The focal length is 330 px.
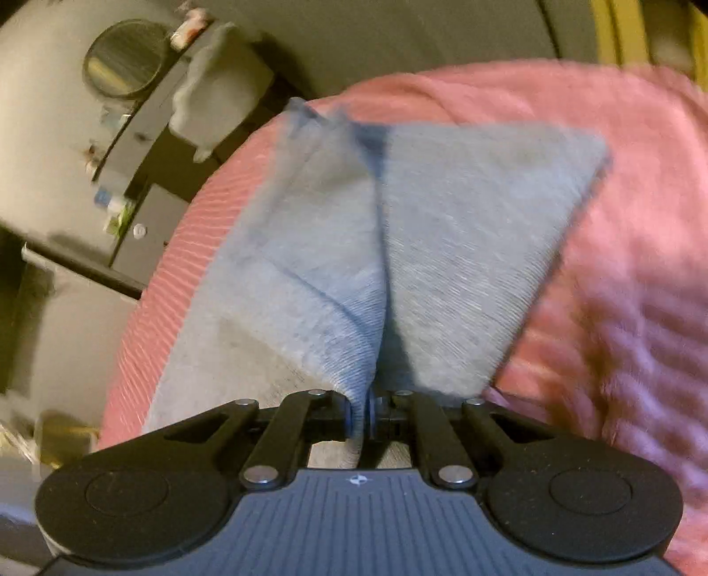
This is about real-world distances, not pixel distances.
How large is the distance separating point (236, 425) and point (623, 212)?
169 mm

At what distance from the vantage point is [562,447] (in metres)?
0.059

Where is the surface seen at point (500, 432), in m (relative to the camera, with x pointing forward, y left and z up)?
(0.069, -0.032, -0.030)

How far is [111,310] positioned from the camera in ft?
4.503

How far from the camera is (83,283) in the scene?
1139mm

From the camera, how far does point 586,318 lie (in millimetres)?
105

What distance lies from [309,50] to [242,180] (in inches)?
43.08

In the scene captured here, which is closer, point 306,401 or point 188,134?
point 306,401

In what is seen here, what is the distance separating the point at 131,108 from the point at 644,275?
179.5 cm

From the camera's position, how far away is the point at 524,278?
0.124 m

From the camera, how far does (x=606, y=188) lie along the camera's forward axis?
0.120 meters

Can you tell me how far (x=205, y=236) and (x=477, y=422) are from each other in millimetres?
361

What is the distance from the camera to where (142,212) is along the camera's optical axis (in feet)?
3.654

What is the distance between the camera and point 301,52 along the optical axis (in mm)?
1044

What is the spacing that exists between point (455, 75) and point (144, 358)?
0.478 metres

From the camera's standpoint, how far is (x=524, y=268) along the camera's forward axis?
12.5 cm

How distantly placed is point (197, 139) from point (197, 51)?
430 mm

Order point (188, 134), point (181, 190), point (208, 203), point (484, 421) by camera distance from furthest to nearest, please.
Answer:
point (181, 190), point (188, 134), point (208, 203), point (484, 421)

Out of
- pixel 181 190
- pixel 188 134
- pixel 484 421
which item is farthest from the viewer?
pixel 181 190

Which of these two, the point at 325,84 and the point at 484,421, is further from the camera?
the point at 325,84

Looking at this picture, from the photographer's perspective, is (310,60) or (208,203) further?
(310,60)

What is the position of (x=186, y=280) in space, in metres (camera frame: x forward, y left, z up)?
(0.339, 0.200, 0.027)

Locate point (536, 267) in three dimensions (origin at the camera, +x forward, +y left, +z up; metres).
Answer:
(0.123, -0.072, 0.015)
